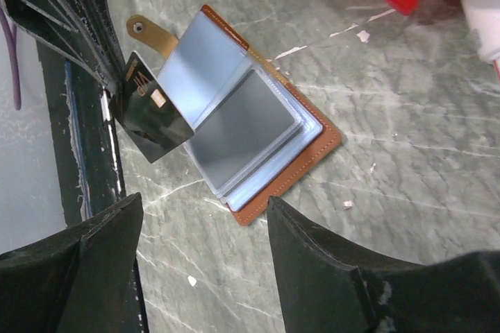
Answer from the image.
<question>Given the brown cover near (328, 140), is the dark VIP card near (153, 121) left or right of it in the image?</question>
<answer>left</answer>
<question>In the frame, are the gripper jaws left or right of the plain grey card near (246, 123)?</question>
<answer>left</answer>
<question>So in this shot, is the card holder near (212, 59) right or left of the brown cover near (328, 140)?</question>
<answer>left</answer>
<question>Relative to the photo, should the dark VIP card near (153, 121) be pushed down or up so it arrives at the card holder near (212, 59)?</question>
<answer>up</answer>
<question>From the brown cover near (328, 140), which vertical direction in the image leads to the card holder near (212, 59)? Say up or down.</question>
<answer>up</answer>
<question>Is advancing the gripper 0.05 metres enough to take its fingertips past the plain grey card near (246, 123)?</question>
<answer>no</answer>
